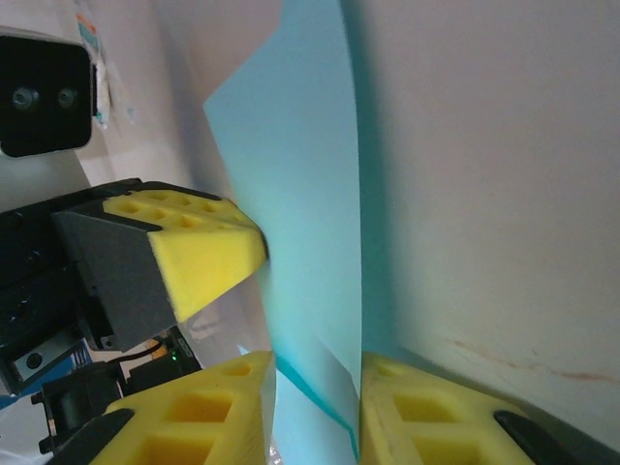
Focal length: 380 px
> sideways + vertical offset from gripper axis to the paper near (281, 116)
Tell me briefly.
Go 0.4 inches left and 2.1 inches up.
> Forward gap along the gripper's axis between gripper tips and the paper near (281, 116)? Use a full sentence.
Along the gripper's pointing direction, the paper near (281, 116) lies ahead of the fingertips by 1.7 inches.
